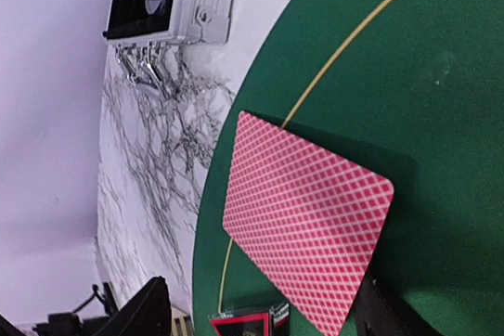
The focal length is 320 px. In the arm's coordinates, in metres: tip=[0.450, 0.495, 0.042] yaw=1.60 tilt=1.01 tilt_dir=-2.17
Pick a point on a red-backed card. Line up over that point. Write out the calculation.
Red-backed card: at (306, 211)
Where the gripper would land: (314, 276)
Offset right in the picture ≈ -0.004 m
Offset up in the picture ≈ 0.024 m
Picture right, in the arm's axes = (cos(yaw), sin(yaw)) = (cos(1.60), sin(1.60)) = (-0.029, 1.000)
Picture up, in the arm's axes = (-sin(yaw), cos(yaw)) = (-1.000, -0.029)
Move = offset right × picture right + offset up × picture up = -0.004 × (-0.029, 1.000) + 0.024 × (-1.000, -0.029) = (-0.024, -0.005) m
Goal = tip + move = (0.450, 0.495) + (-0.024, -0.005) = (0.426, 0.490) m
Distance to move = √((-0.024)² + (-0.005)²) = 0.025 m
Already lined up (within 0.02 m)? 0.025 ≥ 0.02, so no
